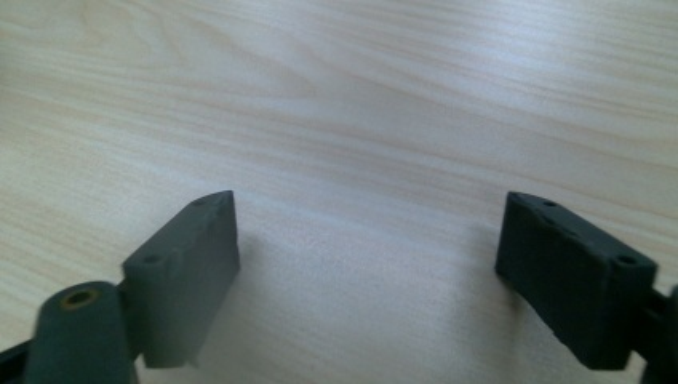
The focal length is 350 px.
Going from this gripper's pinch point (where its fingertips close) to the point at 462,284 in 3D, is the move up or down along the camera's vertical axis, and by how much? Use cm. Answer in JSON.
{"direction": "down", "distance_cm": 2.1}

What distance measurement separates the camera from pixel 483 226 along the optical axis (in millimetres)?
112

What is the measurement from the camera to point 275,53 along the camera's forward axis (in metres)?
0.145

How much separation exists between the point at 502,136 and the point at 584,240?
7.1cm

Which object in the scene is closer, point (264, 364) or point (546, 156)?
point (264, 364)

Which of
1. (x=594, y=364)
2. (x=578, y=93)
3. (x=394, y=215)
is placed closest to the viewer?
(x=594, y=364)

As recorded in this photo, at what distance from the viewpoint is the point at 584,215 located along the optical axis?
0.373ft

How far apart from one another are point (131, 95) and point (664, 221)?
0.194 meters

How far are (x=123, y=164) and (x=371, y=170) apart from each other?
0.283 feet

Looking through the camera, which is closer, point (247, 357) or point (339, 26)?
point (247, 357)

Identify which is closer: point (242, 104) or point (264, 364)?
point (264, 364)

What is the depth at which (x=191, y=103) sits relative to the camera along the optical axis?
0.133m

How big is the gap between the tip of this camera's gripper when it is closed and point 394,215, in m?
0.009

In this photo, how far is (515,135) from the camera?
5.04 inches

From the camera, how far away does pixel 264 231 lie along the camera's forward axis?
0.110 meters

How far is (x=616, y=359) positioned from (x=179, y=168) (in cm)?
12.6

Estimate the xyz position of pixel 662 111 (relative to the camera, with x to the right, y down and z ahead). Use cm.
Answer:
(12.6, -3.1, 13.4)

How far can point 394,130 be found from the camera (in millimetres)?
128

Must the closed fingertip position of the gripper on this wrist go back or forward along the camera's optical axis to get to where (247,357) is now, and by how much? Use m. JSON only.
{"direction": "back", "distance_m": 0.019}

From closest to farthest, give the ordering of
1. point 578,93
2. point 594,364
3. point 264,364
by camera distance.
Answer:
point 594,364, point 264,364, point 578,93

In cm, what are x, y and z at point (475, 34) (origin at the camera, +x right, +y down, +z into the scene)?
(6.0, -6.9, 15.2)

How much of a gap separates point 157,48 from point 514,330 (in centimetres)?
16.8

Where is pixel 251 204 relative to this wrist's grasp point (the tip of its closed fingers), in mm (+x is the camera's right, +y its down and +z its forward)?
(-37, -2, 2)

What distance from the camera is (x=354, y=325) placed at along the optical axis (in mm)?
98

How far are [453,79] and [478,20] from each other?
4.0cm

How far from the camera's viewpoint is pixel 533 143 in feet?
0.414

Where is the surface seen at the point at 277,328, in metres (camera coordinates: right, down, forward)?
(-0.017, 0.038, 0.097)
